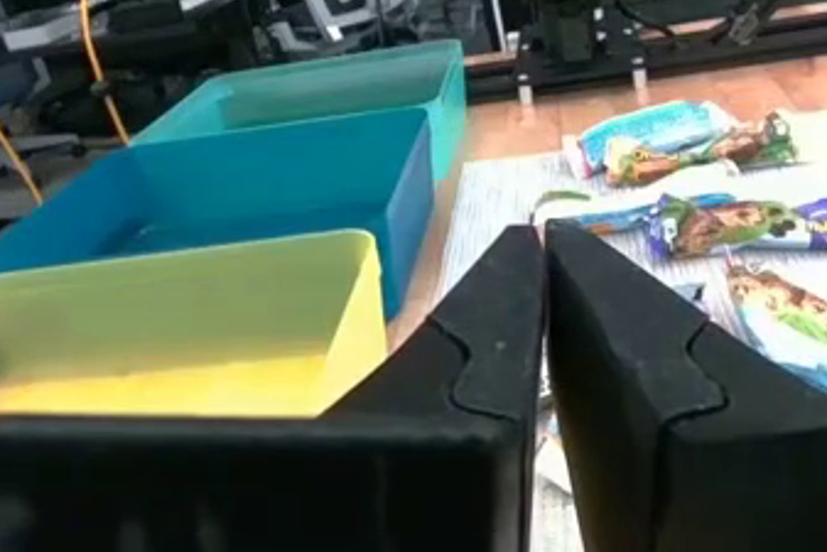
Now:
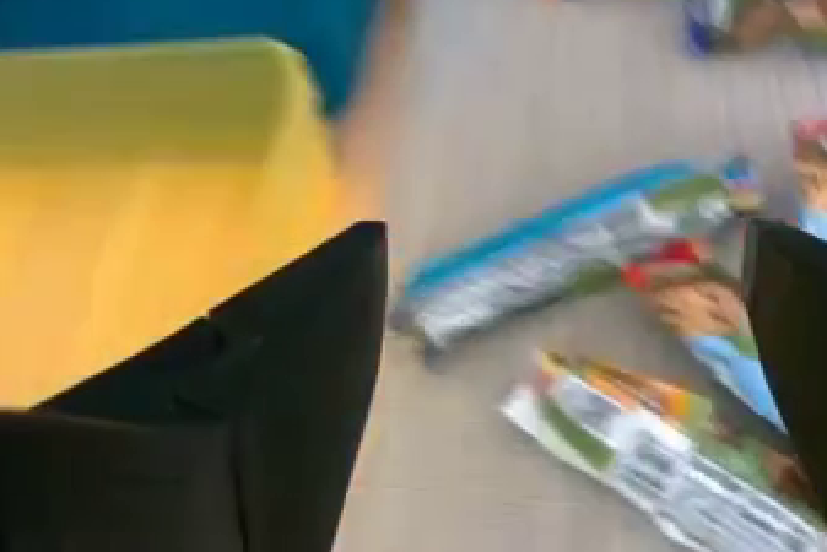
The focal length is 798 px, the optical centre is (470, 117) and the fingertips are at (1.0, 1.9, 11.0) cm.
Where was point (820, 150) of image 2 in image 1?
[746, 271]
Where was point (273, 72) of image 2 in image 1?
[354, 254]
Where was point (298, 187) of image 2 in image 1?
[363, 347]
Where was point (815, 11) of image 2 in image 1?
[736, 216]
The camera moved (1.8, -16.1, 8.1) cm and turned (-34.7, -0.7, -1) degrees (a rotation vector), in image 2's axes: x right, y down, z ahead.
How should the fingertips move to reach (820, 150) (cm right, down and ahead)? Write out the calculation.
Same point in image 1: (746, 271)
Lens distortion: small
With the camera's turn undone = (746, 271) rotated by (34.7, 0.7, 1) degrees = (779, -229)
Disparity in y = -229 - 150 = -379 px
Pixels from centre = -229 - 117 = -346 px
Depth = (focal length · move down - pixels from centre · move ahead) / disparity = (798 · (-16.1) - (-346) · 8.1) / (-379) = (-12847.8 - (-2802.6)) / (-379) = -10045.2 / (-379) = 26.5 cm
Right of the camera = (x - centre x) · depth / focal length = (820 - 470) · 26.5 / 798 = 11.6 cm
Down from the camera = (y - centre y) · depth / focal length = (150 - 117) · 26.5 / 798 = 1.1 cm
Offset = (right, down, depth) - fingertips = (11.6, 1.1, 26.5) - (1.0, 1.9, 11.0) = (10.6, -0.8, 15.5) cm
Between the fingers? no
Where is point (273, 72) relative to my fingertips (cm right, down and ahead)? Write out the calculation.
Same point in image 1: (354, 254)
Lens distortion: small
With the camera's turn undone = (354, 254) rotated by (34.7, 0.7, 1) degrees = (357, -256)
Disparity in y = -256 - 72 = -328 px
Pixels from centre = -256 - 117 = -373 px
Depth = (focal length · move down - pixels from centre · move ahead) / disparity = (798 · (-16.1) - (-373) · 8.1) / (-328) = (-12847.8 - (-3021.3)) / (-328) = -9826.5 / (-328) = 30.0 cm
Right of the camera = (x - centre x) · depth / focal length = (273 - 470) · 30.0 / 798 = -7.4 cm
Down from the camera = (y - centre y) · depth / focal length = (72 - 117) · 30.0 / 798 = -1.7 cm
Offset = (right, down, depth) - fingertips = (-7.4, -1.7, 30.0) - (1.0, 1.9, 11.0) = (-8.4, -3.6, 19.0) cm
Between the fingers? no
